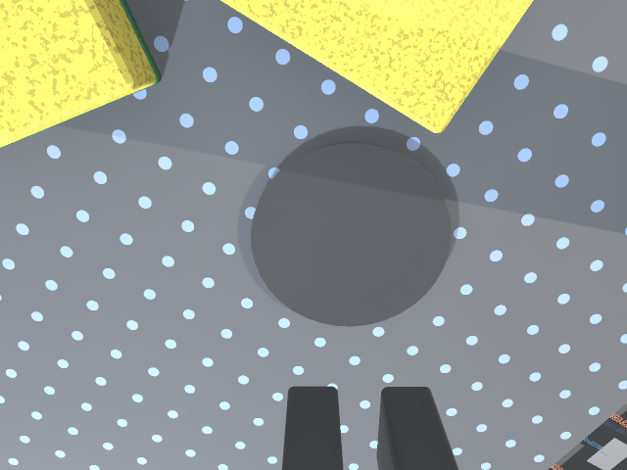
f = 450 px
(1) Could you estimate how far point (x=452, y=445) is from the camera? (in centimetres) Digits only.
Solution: 26.6
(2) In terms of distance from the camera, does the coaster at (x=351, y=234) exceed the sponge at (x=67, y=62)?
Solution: yep
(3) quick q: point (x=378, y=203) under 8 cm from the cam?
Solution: nope
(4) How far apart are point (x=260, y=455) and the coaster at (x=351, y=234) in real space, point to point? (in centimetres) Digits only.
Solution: 15.4
